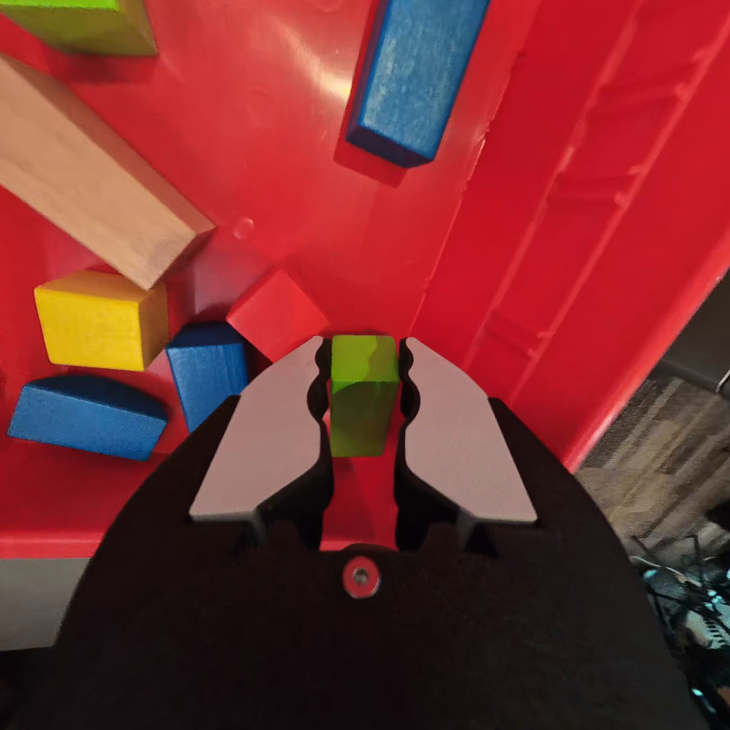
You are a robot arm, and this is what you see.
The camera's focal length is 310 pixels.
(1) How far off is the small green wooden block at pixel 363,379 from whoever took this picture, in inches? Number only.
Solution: 4.8
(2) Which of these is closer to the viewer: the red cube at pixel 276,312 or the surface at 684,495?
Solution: red cube at pixel 276,312
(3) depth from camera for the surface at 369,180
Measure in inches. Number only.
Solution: 5.3
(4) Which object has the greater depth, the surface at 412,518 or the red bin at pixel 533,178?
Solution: red bin at pixel 533,178
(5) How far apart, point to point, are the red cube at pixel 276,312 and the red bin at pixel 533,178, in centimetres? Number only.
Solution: 10.5
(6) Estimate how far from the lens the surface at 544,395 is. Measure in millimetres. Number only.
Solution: 95
